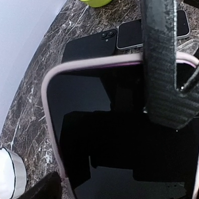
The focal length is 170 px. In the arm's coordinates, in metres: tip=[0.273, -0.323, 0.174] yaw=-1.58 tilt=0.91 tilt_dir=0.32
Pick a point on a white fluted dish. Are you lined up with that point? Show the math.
White fluted dish: at (5, 174)
Going straight down, the gripper lands at: (128, 182)
Error right in the image ~ -0.402 m
Error up in the image ~ -0.044 m (measured in the arm's xy plane; from this camera angle, the point appears above the landing spot)
Image right, in the arm's axes = (cos(yaw), sin(yaw)) = (cos(-1.58), sin(-1.58)) = (-0.009, -1.000)
Image up, in the arm's axes = (-sin(yaw), cos(yaw)) = (1.000, -0.009)
Move = error right * image right + error up * image up = -0.402 * (-0.009, -1.000) + (-0.044) * (1.000, -0.009) = (-0.040, 0.402) m
New position = tip + move = (0.273, -0.323) + (-0.040, 0.402) = (0.233, 0.079) m
Length of the move = sqrt((-0.040)**2 + 0.402**2) = 0.404 m
Lined up (within 0.02 m)? 0.404 >= 0.02, so no
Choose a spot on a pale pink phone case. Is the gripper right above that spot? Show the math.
Pale pink phone case: at (50, 116)
Going straight down, the gripper lands at: (128, 182)
Error right in the image ~ -0.023 m
Error up in the image ~ 0.033 m
Image right, in the arm's axes = (cos(yaw), sin(yaw)) = (cos(-1.58), sin(-1.58)) = (-0.009, -1.000)
Image up, in the arm's axes = (-sin(yaw), cos(yaw)) = (1.000, -0.009)
Move = error right * image right + error up * image up = -0.023 * (-0.009, -1.000) + 0.033 * (1.000, -0.009) = (0.033, 0.023) m
New position = tip + move = (0.273, -0.323) + (0.033, 0.023) = (0.306, -0.300) m
Length of the move = sqrt(0.033**2 + 0.023**2) = 0.040 m
Lined up (within 0.02 m)? 0.040 >= 0.02, so no
